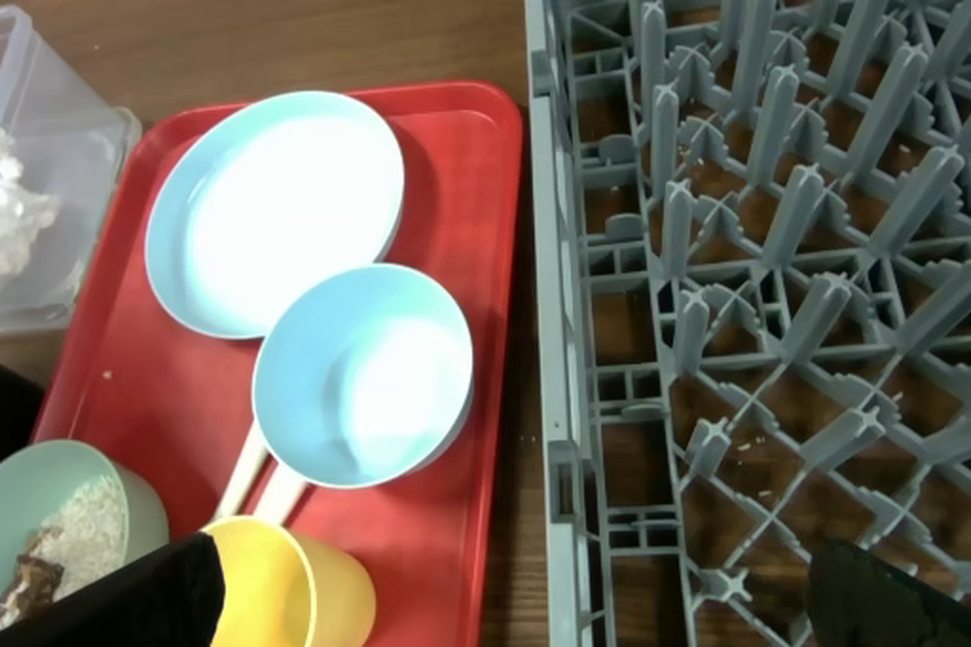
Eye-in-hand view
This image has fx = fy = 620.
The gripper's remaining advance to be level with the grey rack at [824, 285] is 0.153m.
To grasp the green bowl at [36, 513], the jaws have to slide left.
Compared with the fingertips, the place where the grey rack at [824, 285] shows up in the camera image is higher.
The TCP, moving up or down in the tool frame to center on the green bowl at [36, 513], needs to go 0.165m down.
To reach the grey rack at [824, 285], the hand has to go right.
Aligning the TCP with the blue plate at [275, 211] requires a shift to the left.
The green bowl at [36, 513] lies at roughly 0.350m from the camera.
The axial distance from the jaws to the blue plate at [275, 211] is 0.344m.
